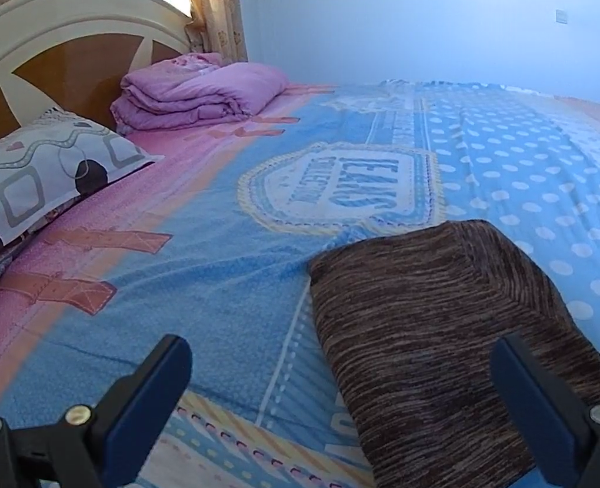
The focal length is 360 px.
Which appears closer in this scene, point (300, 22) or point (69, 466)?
point (69, 466)

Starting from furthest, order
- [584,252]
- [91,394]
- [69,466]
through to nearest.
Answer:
[584,252]
[91,394]
[69,466]

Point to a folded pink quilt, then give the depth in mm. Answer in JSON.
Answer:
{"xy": [201, 93], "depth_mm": 969}

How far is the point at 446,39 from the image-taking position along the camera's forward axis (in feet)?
6.235

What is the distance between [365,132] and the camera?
0.764 m

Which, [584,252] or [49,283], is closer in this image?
[584,252]

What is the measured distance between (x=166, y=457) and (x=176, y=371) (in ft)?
0.550

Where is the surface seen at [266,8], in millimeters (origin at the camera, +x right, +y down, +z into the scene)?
(-273, -1610, 2093)

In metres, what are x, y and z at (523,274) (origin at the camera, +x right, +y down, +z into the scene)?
(0.195, 0.028, 0.272)

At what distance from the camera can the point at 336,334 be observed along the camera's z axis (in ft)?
0.830

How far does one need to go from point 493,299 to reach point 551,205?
31.1 cm

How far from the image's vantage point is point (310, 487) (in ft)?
0.633

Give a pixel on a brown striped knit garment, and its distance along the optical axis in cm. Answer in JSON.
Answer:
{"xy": [442, 341], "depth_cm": 23.6}

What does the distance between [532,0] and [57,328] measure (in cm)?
269.8

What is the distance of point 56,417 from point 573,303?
496 millimetres

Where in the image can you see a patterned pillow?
[25,193]

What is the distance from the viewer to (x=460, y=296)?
26.8 cm

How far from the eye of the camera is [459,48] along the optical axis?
1.904m

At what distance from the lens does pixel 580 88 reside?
1.736 metres

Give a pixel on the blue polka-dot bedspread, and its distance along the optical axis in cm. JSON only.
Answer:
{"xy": [583, 188], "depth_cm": 46.9}

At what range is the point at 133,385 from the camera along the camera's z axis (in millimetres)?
81
